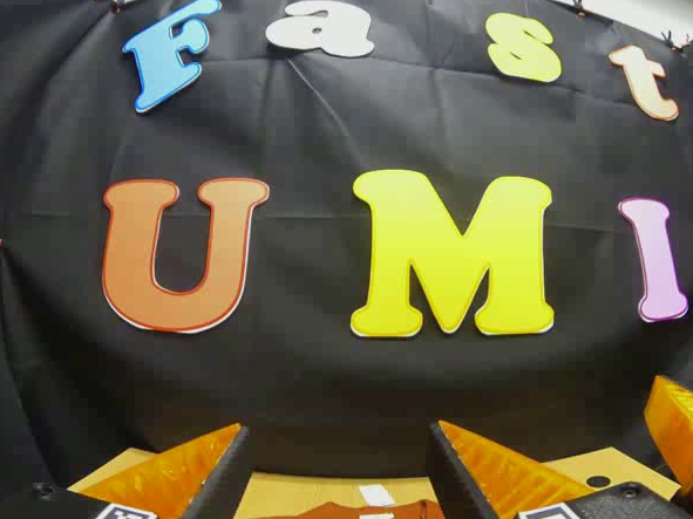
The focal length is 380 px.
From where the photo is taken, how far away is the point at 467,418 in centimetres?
57.1

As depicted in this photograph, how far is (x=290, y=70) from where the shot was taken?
0.657 metres

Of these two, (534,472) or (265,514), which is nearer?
(534,472)

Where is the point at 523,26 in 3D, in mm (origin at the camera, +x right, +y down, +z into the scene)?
(435, -663, 681)

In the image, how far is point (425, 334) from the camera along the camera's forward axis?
58.2 cm

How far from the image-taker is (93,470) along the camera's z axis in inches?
23.11

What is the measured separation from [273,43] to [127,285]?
63.0 centimetres

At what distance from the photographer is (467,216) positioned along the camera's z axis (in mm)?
607

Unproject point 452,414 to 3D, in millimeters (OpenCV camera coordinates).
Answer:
(181, 298, 572)

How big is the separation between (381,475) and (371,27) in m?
1.050

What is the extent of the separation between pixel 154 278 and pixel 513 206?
64.3cm

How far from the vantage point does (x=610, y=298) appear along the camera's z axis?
56.8cm

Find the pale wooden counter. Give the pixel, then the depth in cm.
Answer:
[280, 490], 55.3 cm

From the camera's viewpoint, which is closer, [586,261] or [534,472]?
[534,472]

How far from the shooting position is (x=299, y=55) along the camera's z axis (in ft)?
2.173

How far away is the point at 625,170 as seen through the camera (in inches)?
24.02

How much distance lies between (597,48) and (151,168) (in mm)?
1102
